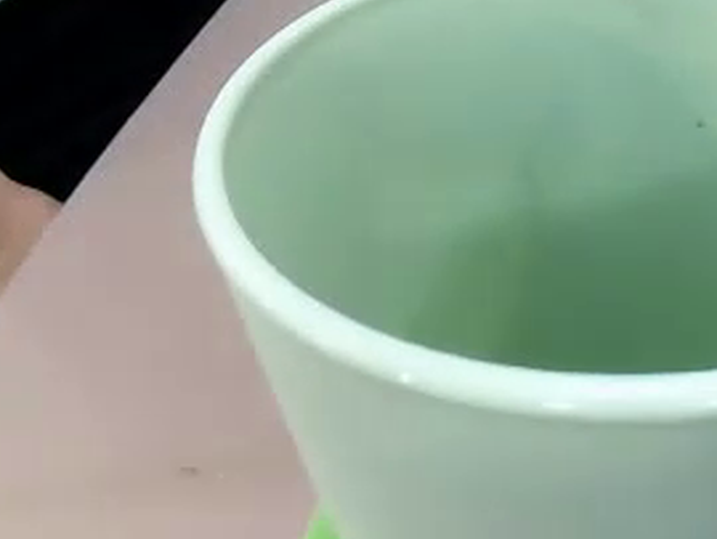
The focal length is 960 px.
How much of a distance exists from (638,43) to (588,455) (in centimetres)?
6.4

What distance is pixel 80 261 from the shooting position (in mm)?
497

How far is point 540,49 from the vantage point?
0.365 ft

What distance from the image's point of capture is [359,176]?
0.112 m

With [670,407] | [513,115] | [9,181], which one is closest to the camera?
[670,407]

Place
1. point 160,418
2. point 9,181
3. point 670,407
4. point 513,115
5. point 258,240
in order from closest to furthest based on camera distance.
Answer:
1. point 670,407
2. point 258,240
3. point 513,115
4. point 160,418
5. point 9,181

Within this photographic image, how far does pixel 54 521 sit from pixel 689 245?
343mm

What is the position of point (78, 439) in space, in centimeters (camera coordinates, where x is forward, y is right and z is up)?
(42.0, -12.8, -7.7)

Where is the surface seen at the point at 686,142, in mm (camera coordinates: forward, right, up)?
(114, 41, 16)

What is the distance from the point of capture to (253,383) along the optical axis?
0.414m

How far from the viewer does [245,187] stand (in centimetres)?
9.2

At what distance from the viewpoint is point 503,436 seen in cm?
6.3

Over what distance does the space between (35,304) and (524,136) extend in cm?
41.5

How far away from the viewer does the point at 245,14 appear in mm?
611

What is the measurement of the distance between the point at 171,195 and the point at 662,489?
469 millimetres

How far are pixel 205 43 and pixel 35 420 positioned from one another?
0.274 meters

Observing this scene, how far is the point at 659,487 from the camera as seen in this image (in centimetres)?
6.3

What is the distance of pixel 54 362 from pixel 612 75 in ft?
1.289

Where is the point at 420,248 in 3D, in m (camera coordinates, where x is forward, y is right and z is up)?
(0.122, 0.008, 0.003)

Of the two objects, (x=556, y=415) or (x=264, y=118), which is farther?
(x=264, y=118)

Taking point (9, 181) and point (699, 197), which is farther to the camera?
point (9, 181)

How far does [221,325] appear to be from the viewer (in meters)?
0.441

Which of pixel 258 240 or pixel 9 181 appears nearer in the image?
pixel 258 240
